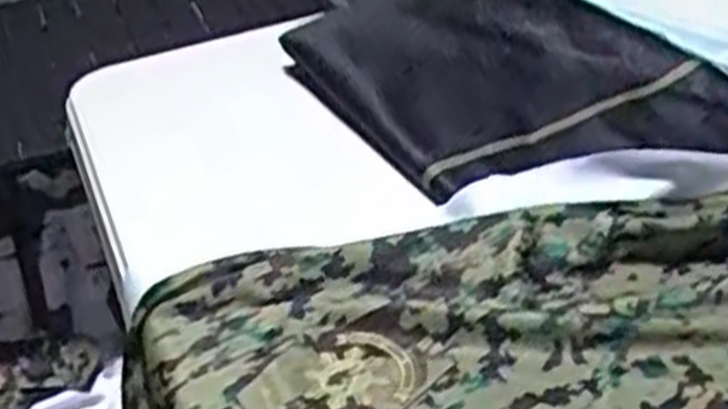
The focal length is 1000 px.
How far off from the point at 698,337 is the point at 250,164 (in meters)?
0.618

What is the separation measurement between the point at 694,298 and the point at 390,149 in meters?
0.171

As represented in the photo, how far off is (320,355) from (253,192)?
59.3cm

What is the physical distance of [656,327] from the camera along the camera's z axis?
1.347 ft

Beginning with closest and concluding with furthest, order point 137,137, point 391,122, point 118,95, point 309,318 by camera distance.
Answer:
1. point 309,318
2. point 391,122
3. point 118,95
4. point 137,137

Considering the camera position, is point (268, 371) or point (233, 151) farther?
point (233, 151)

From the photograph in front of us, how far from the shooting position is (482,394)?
1.315 feet

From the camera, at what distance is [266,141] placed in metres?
0.949

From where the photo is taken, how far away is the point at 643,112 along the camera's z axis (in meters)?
0.566

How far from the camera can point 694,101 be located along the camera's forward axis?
1.853ft

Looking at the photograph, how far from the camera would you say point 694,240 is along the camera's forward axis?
0.461 m

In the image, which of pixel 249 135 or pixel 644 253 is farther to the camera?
pixel 249 135

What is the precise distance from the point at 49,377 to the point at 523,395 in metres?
1.152

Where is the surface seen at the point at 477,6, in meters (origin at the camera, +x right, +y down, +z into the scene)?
(0.074, -0.130, 0.651)

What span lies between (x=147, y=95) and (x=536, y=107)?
0.340 meters

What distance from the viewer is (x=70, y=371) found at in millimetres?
1447

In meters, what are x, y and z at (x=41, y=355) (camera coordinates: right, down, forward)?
(-0.458, 0.215, 1.437)

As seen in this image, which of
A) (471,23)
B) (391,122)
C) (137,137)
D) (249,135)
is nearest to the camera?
(391,122)

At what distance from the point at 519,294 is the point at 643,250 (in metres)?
0.064

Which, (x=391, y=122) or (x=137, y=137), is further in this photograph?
(x=137, y=137)

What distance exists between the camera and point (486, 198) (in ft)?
1.608

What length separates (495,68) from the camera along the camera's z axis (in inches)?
24.18

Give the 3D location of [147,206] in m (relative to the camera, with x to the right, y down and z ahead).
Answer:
(-0.202, 0.002, 0.935)
